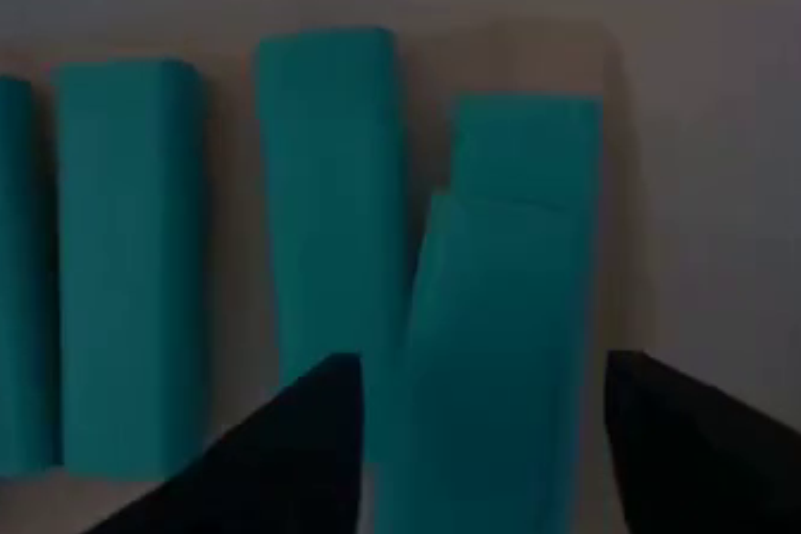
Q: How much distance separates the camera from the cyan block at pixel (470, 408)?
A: The depth is 12.2cm.
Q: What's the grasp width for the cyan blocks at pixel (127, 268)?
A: About 2.5cm.
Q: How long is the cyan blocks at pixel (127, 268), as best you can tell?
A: Approximately 7.4cm.
